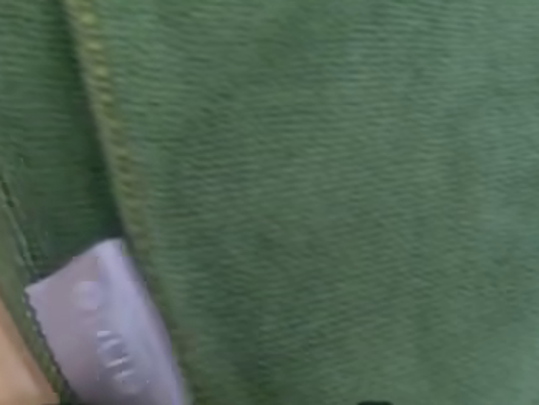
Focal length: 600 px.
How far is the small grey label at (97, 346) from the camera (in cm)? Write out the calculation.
Physical span ≈ 2.2 cm
Edge pixels: (58, 366), (158, 317)
Span in pixels = √((158 − 58)² + (366 − 317)²) = 111 px
Distance = focal length × physical span ÷ span in pixels = 600 × 2.2 ÷ 111 = 11.9 cm
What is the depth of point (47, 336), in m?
0.121
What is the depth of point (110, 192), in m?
0.131
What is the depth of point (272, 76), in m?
0.151
